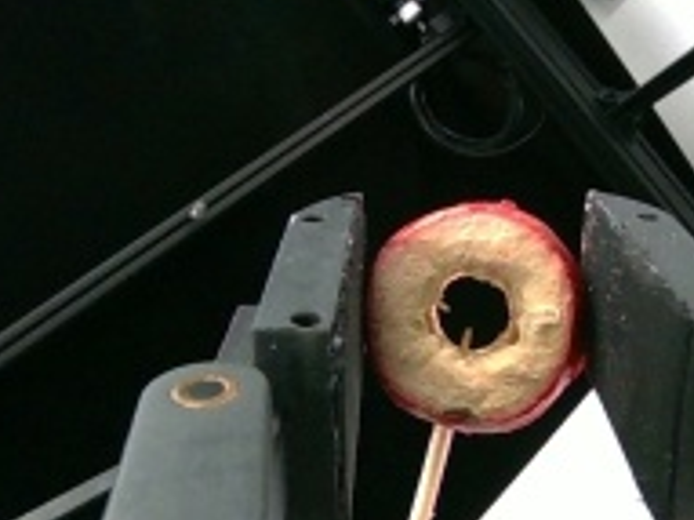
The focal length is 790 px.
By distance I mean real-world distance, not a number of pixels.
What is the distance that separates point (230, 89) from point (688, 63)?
81.9 cm

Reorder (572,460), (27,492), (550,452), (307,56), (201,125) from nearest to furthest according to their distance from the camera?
(572,460) → (550,452) → (27,492) → (201,125) → (307,56)

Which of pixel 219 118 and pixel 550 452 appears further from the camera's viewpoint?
pixel 219 118

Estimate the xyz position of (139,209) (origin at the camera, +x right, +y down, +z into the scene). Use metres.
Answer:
(-0.346, -0.088, 1.360)

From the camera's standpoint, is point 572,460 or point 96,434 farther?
point 96,434

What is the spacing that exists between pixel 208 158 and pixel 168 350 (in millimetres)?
343

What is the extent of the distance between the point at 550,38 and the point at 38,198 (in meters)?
0.990

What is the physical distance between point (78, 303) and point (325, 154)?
510 millimetres

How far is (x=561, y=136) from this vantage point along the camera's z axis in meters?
1.625

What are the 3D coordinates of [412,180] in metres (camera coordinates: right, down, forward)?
(0.131, -0.158, 1.544)

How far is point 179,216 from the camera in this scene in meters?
1.332

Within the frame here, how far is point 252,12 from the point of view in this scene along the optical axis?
4.905 feet

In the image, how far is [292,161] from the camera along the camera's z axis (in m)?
1.425

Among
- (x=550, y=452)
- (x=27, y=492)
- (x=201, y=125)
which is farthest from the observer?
(x=201, y=125)

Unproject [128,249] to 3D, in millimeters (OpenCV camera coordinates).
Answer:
(-345, -20, 1295)

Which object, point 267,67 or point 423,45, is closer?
point 267,67

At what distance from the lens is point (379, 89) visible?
1.528m

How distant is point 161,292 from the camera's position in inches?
52.43

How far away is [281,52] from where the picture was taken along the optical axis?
1499 millimetres

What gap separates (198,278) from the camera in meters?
1.356

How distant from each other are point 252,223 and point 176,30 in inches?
14.97

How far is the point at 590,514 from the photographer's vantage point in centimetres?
39.9

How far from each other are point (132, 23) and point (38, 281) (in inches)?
18.92
